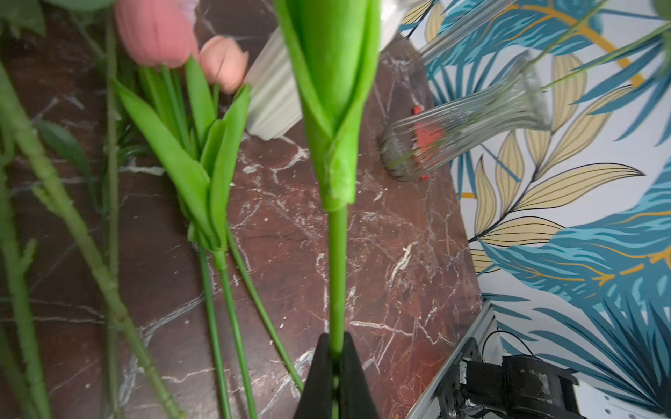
| more distant of pixel (321, 296) / pixel (73, 60) | pixel (321, 296) |
| Euclidean distance pixel (241, 22) to pixel (117, 38) | 0.158 m |
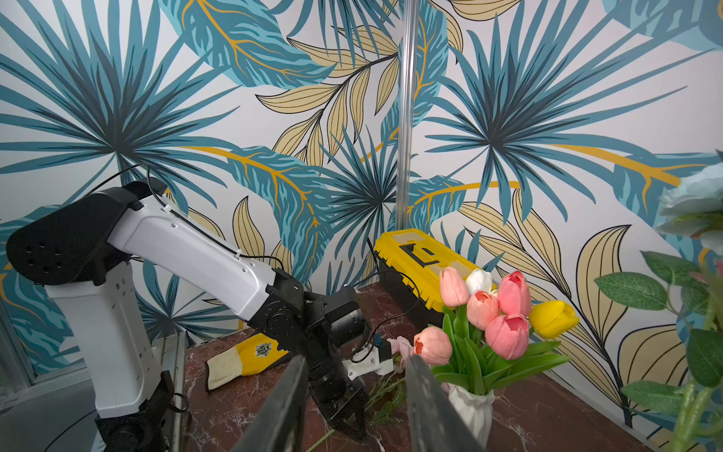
| more distant of pixel (118, 304) / pixel (418, 372) | pixel (118, 304) |
| Euclidean distance pixel (118, 304) to pixel (553, 177) | 0.780 m |
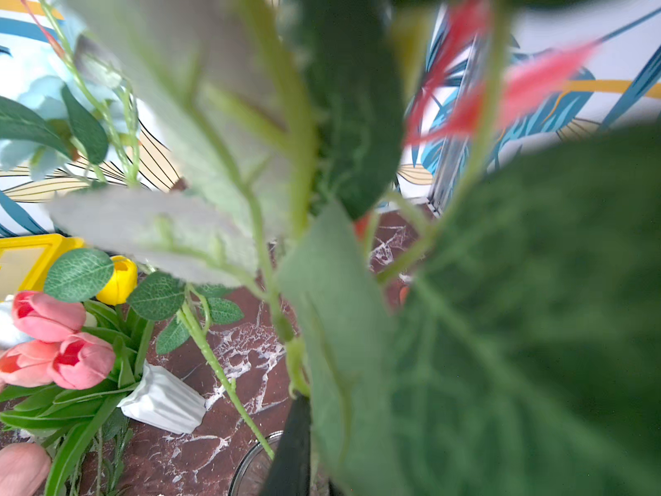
| more distant of pixel (193, 453) / pixel (641, 40) | pixel (193, 453) |
| Euclidean distance pixel (641, 40) to pixel (40, 122) | 0.576 m |
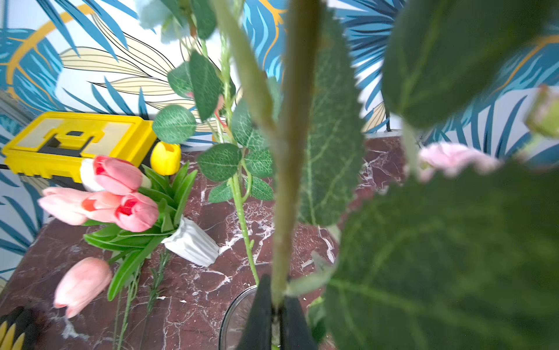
| more distant of pixel (151, 85) / pixel (244, 154) | pixel (151, 85) |
| Euclidean distance pixel (59, 103) to pixel (131, 175) | 0.615 m |
